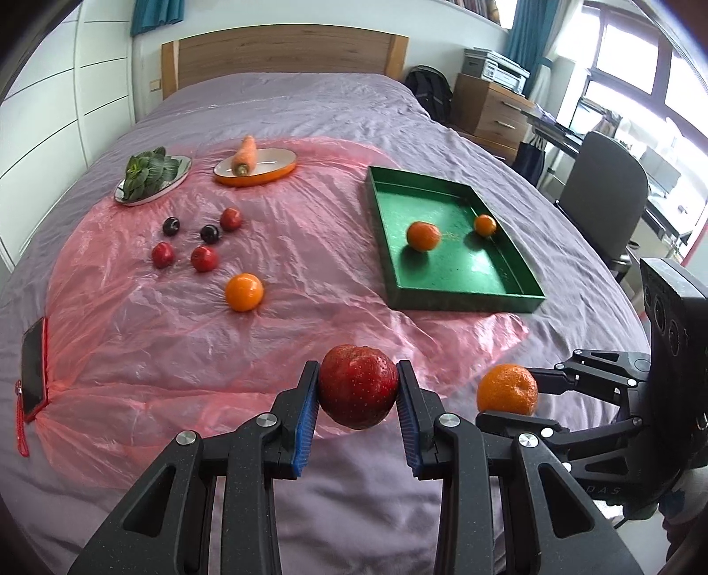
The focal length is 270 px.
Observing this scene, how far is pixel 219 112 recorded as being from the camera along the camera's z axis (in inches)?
30.57

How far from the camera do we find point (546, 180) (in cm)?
150.1

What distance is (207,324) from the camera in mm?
245

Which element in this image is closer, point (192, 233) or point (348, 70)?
point (192, 233)

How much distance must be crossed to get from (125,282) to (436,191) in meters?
0.550

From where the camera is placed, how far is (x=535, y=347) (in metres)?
0.277

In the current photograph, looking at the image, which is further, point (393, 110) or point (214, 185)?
point (393, 110)

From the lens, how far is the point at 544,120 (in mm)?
1028

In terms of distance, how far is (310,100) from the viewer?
930 millimetres

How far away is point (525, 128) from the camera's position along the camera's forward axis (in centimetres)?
139.2

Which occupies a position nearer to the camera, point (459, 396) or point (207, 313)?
point (459, 396)

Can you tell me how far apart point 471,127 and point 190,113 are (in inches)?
65.19

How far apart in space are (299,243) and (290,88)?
3.890 ft

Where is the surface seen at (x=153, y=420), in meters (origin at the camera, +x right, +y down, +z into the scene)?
(-0.178, 0.108, 0.173)

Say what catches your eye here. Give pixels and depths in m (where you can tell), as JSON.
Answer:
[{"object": "carrot", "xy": [244, 157], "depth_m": 0.424}, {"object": "red apple", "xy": [358, 386], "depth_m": 0.094}, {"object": "green tray", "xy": [508, 291]}, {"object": "chair", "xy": [606, 194]}, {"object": "pink plastic sheet", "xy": [176, 335], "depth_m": 0.231}]

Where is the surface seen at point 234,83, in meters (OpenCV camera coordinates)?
(-0.620, -1.106, 0.961)

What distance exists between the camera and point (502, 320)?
27.3 cm

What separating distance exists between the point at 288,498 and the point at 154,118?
1470 millimetres
